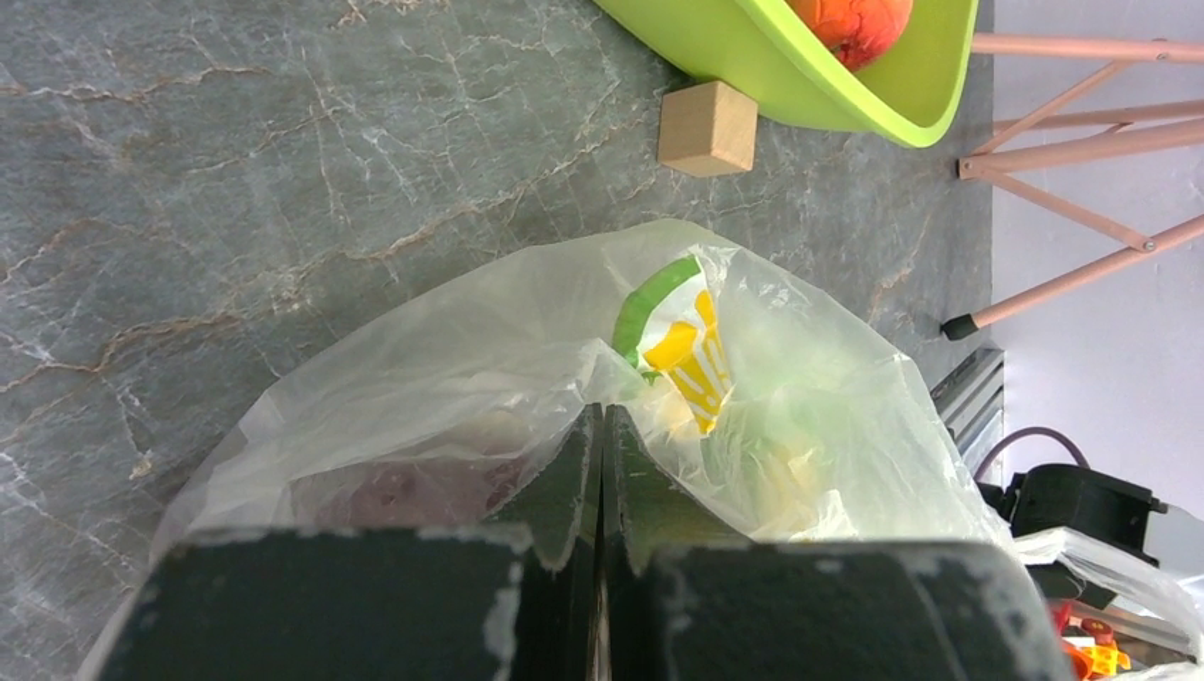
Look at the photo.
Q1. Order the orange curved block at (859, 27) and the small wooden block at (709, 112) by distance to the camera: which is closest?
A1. small wooden block

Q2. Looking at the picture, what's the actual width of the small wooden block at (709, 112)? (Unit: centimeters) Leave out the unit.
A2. 4.0

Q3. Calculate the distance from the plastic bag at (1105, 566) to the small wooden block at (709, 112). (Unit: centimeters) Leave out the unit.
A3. 38.0

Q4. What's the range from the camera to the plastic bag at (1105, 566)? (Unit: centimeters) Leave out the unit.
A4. 38.0

